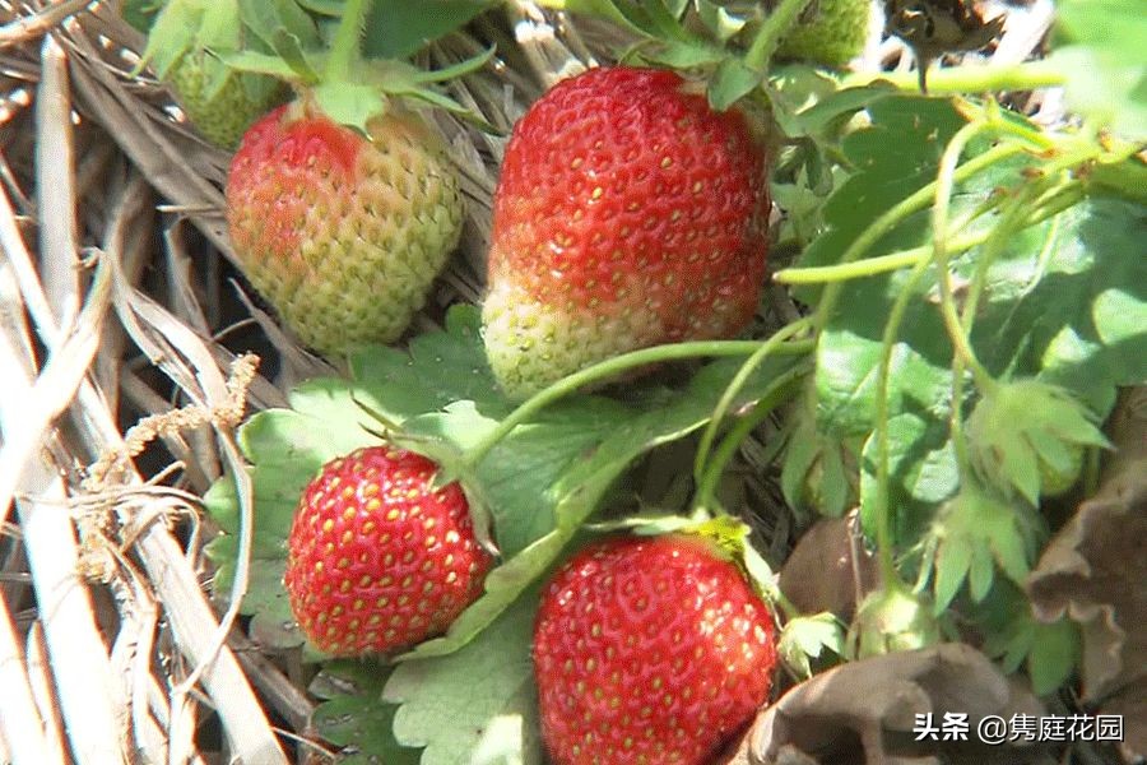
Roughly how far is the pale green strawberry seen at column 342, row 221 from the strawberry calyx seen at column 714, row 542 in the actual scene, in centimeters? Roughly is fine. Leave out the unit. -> 7
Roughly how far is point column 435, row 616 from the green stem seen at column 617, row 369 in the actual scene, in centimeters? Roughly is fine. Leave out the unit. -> 4
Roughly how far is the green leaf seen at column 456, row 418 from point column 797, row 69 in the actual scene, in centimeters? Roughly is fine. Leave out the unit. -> 6
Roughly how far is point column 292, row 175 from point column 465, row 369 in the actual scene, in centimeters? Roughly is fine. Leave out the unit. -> 4
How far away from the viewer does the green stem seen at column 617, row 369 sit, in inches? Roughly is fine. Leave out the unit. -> 12
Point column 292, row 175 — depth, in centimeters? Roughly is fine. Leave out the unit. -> 32
